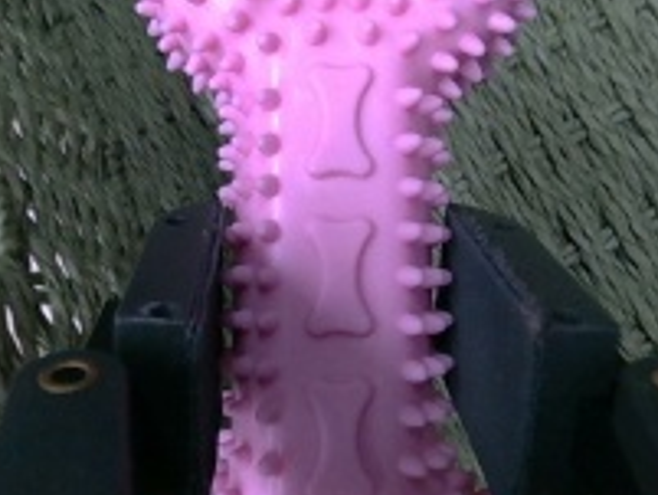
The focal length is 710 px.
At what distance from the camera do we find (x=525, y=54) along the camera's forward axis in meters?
0.181

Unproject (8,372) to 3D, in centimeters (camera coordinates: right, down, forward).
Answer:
(-4.9, 1.9, 10.5)

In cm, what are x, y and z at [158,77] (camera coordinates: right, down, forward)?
(-4.8, -4.8, 19.6)

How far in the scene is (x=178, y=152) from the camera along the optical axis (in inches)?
7.66

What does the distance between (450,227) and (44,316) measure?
0.260ft

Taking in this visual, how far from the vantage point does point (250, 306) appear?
0.079 meters

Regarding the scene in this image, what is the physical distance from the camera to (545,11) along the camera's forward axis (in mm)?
182

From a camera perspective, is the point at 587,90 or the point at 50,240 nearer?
the point at 50,240

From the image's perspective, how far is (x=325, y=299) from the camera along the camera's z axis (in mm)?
77

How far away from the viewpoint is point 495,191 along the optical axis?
18.1 centimetres

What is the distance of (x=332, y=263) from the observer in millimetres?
77

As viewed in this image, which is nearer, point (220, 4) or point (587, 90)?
point (220, 4)

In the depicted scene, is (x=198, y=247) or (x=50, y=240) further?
(x=50, y=240)

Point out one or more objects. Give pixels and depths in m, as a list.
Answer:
- pink spiked bone toy (338,240): 0.077 m

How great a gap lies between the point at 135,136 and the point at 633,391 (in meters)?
0.160

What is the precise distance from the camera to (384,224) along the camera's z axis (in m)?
0.078

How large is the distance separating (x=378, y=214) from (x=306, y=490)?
3.0cm

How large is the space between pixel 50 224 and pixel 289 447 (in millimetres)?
91
